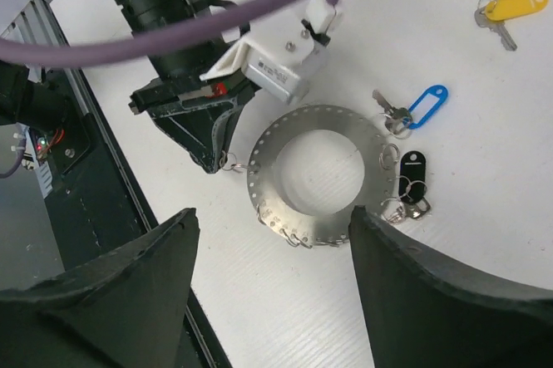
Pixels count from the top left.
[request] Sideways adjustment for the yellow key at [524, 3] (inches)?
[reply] 8.7in right or so.
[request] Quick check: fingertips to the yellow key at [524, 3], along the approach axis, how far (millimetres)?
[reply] Roughly 235mm.
